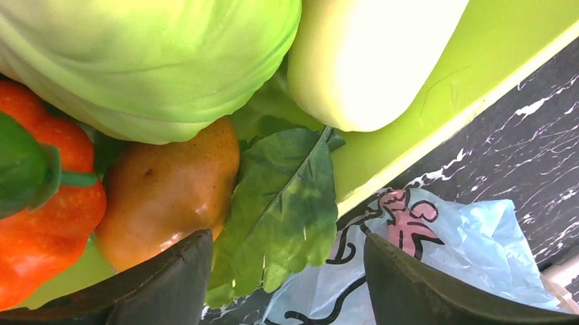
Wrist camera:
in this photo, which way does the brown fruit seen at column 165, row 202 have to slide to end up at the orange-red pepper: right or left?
left
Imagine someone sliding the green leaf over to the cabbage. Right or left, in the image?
left
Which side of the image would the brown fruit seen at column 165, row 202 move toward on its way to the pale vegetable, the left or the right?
right
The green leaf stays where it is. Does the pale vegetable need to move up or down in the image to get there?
down
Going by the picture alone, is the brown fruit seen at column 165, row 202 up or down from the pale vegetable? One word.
down
